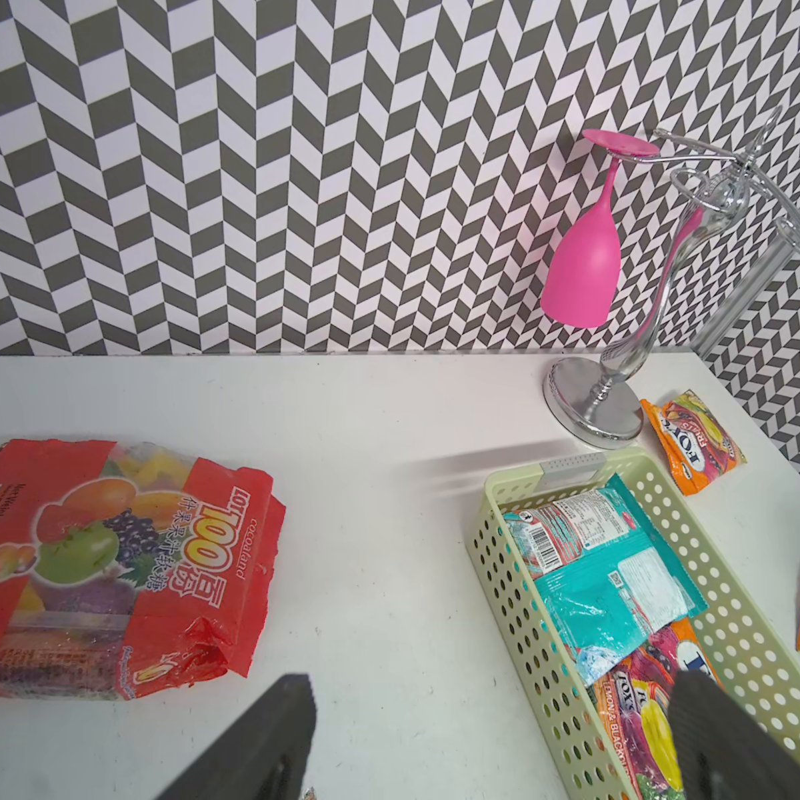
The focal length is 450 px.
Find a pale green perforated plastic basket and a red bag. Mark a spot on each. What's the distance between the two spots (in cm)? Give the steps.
Pale green perforated plastic basket: pixel (746, 651), depth ≈ 40.7 cm
Red bag: pixel (88, 579), depth ≈ 26.0 cm
Difference across the image ≈ 48.6 cm
Depth difference = 40.7 − 26.0 = 14.7 cm
Distance = √(difference across the image² + depth difference²) = √(48.6² + 14.7²) = 50.8 cm
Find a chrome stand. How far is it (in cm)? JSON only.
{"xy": [590, 398], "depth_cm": 62.4}
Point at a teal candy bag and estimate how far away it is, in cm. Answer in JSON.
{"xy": [626, 590], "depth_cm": 38.0}
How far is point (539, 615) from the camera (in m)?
0.329
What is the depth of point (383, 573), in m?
0.385
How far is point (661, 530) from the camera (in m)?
0.470
